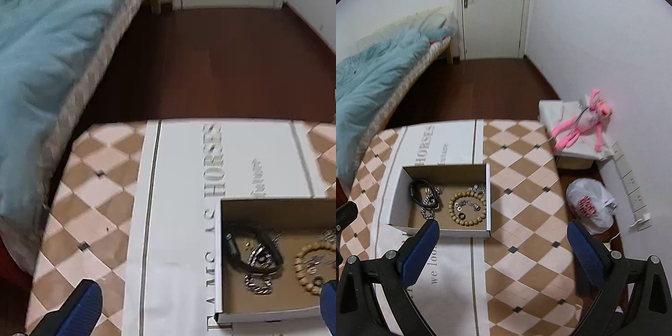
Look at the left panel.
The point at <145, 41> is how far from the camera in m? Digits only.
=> 1.73
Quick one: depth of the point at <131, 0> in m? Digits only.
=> 1.10
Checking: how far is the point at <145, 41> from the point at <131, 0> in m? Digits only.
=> 0.64
